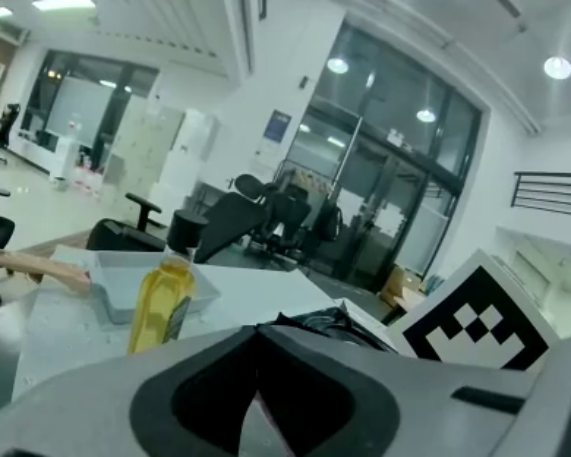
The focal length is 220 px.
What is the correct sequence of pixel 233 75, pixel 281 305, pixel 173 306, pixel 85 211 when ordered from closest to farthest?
pixel 173 306 < pixel 281 305 < pixel 85 211 < pixel 233 75

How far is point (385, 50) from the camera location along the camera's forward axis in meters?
3.39

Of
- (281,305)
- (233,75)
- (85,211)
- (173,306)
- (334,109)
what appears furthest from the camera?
(334,109)

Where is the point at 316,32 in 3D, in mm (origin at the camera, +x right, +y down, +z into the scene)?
(632, -3210, 2950)

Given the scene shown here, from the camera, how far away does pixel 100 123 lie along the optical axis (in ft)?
9.54

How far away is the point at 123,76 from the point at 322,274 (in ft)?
16.77

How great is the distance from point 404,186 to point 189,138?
371.2cm

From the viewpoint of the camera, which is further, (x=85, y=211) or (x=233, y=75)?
(x=233, y=75)

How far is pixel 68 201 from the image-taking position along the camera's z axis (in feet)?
7.31

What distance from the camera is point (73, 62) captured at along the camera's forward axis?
252.8cm

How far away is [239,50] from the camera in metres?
2.16

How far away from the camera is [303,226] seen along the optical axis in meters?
3.70

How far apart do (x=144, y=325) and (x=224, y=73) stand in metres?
3.68

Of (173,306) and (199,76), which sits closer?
(173,306)

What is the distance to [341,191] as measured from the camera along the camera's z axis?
3712 millimetres

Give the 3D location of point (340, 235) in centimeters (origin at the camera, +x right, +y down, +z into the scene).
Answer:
(94.9, 11.6, 384.3)

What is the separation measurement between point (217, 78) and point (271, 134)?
1.24m

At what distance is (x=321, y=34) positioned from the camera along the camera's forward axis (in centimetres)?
296.6

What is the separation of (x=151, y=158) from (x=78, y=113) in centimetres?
234.4

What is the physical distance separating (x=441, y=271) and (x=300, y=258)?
110.08 inches

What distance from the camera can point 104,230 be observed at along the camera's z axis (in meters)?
0.93

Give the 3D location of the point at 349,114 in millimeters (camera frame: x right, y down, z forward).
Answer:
(1111, -1886, 3466)

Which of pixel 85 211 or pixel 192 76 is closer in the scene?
pixel 85 211
